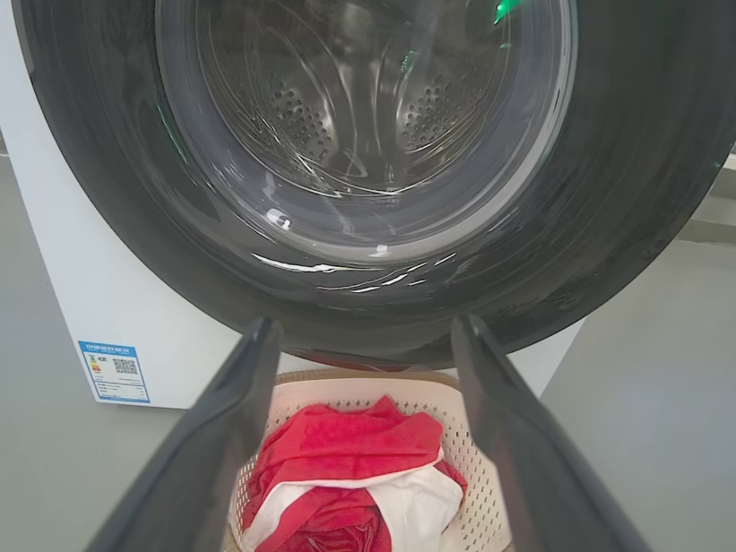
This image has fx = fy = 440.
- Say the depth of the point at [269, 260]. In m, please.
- 0.412 meters
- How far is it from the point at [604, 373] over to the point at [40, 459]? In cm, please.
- 86.4 centimeters
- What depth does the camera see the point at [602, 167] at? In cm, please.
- 33.4 centimeters
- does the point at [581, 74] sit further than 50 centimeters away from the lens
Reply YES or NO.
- NO
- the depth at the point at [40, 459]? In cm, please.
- 53.7 centimeters
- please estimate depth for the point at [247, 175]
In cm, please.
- 41.6 centimeters
